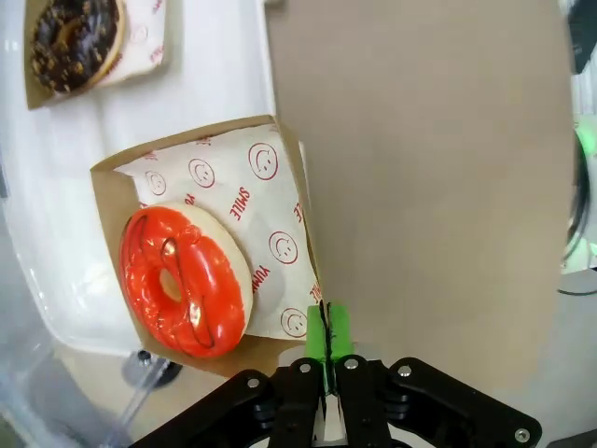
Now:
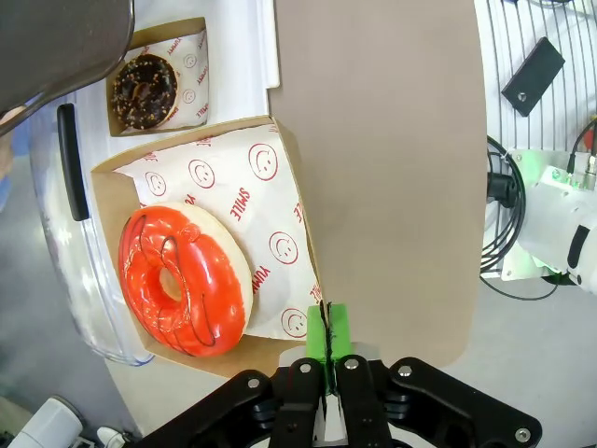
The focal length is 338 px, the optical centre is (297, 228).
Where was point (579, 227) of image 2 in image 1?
out of view
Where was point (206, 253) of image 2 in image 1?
moved
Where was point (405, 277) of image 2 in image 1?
[475, 290]
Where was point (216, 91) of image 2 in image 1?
[179, 18]
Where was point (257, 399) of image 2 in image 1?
on the gripper
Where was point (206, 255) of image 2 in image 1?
moved
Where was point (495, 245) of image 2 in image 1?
hidden
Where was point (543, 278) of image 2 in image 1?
[593, 269]
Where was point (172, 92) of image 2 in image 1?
[109, 26]
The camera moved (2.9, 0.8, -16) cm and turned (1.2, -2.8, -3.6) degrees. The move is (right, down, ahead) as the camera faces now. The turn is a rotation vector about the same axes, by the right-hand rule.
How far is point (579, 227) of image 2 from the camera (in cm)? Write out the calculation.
Match in image 1: out of view, so can't triangulate
Depth: about 34.0 cm
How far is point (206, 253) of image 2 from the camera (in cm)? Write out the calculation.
Match in image 1: it moved, so can't triangulate
Depth: about 15.3 cm
